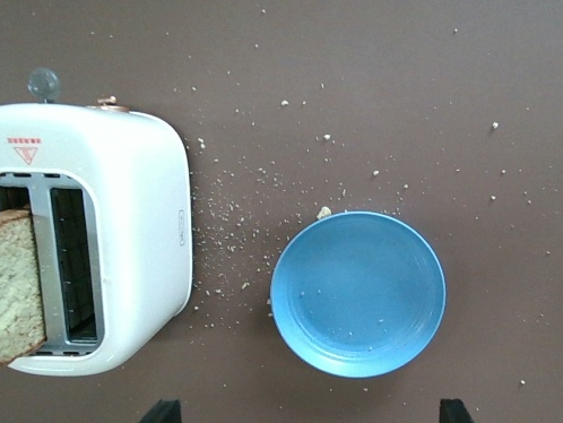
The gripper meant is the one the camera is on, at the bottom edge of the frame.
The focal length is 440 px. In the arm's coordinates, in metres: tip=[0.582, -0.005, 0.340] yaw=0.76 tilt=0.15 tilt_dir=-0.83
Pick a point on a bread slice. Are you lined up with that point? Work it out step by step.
Bread slice: pixel (8, 295)
Spot straight below the gripper: (330, 228)
Error right in the picture ≈ -0.237 m
Error up in the picture ≈ -0.011 m
Picture right, in the arm's axes = (cos(yaw), sin(yaw)) = (cos(0.76), sin(0.76)) = (0.725, 0.689)
Picture up, in the arm's axes = (-sin(yaw), cos(yaw)) = (-0.689, 0.725)
Move = error right * picture right + error up * picture up = -0.237 * (0.725, 0.689) + (-0.011) * (-0.689, 0.725) = (-0.164, -0.171) m
New position = tip + move = (0.582, -0.005) + (-0.164, -0.171) = (0.418, -0.176) m
Distance to move = sqrt((-0.164)^2 + (-0.171)^2) = 0.237 m
Lined up (within 0.02 m)? 0.237 >= 0.02, so no
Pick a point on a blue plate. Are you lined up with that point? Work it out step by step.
Blue plate: pixel (360, 288)
Spot straight below the gripper: (330, 228)
Error right in the picture ≈ 0.032 m
Error up in the picture ≈ -0.075 m
Picture right, in the arm's axes = (cos(yaw), sin(yaw)) = (cos(0.76), sin(0.76)) = (0.725, 0.689)
Picture up, in the arm's axes = (-sin(yaw), cos(yaw)) = (-0.689, 0.725)
Move = error right * picture right + error up * picture up = 0.032 * (0.725, 0.689) + (-0.075) * (-0.689, 0.725) = (0.075, -0.032) m
New position = tip + move = (0.582, -0.005) + (0.075, -0.032) = (0.657, -0.037) m
Distance to move = sqrt(0.075^2 + (-0.032)^2) = 0.082 m
Lined up (within 0.02 m)? 0.082 >= 0.02, so no
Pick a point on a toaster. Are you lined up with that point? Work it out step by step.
Toaster: pixel (101, 173)
Spot straight below the gripper: (330, 228)
Error right in the picture ≈ -0.168 m
Error up in the picture ≈ 0.076 m
Picture right, in the arm's axes = (cos(yaw), sin(yaw)) = (cos(0.76), sin(0.76)) = (0.725, 0.689)
Picture up, in the arm's axes = (-sin(yaw), cos(yaw)) = (-0.689, 0.725)
Move = error right * picture right + error up * picture up = -0.168 * (0.725, 0.689) + 0.076 * (-0.689, 0.725) = (-0.174, -0.061) m
New position = tip + move = (0.582, -0.005) + (-0.174, -0.061) = (0.408, -0.066) m
Distance to move = sqrt((-0.174)^2 + (-0.061)^2) = 0.184 m
Lined up (within 0.02 m)? 0.184 >= 0.02, so no
